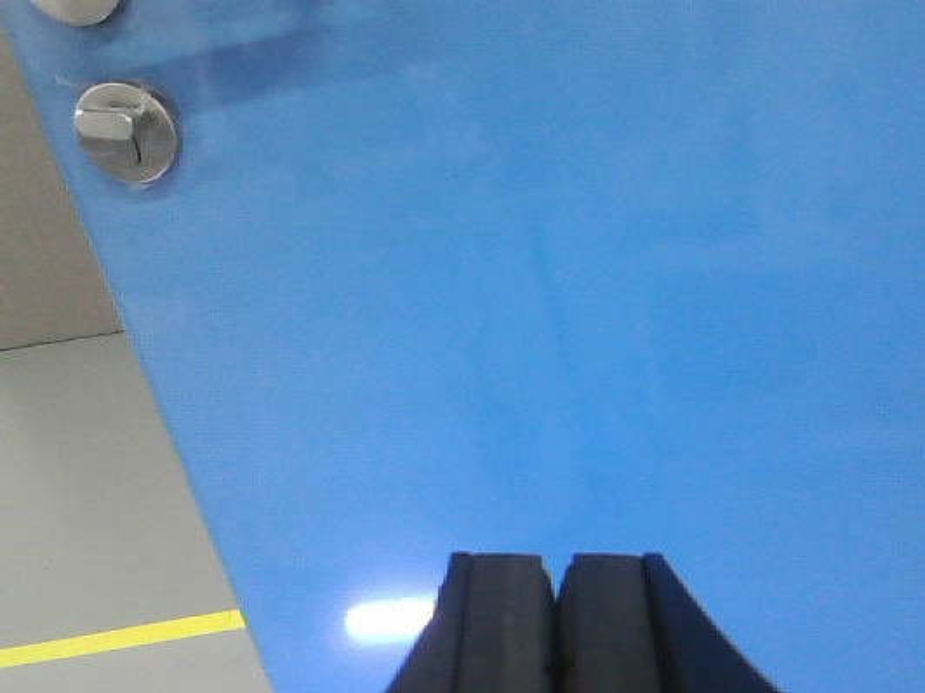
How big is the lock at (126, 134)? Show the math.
Physical span ~ 4.9 cm
Edge pixels: (126, 82), (126, 181)
Span in pixels = 181 - 82 = 99 px
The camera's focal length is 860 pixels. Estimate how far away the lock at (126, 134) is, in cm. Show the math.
Depth = focal length * physical span / span in pixels = 860 * 4.9 / 99 = 42.6 cm
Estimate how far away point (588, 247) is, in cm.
47.3
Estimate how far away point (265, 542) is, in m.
0.570
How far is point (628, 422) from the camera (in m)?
0.526
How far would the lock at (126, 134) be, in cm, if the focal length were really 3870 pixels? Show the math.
Depth = focal length * physical span / span in pixels = 3870 * 4.9 / 99 = 191.5 cm
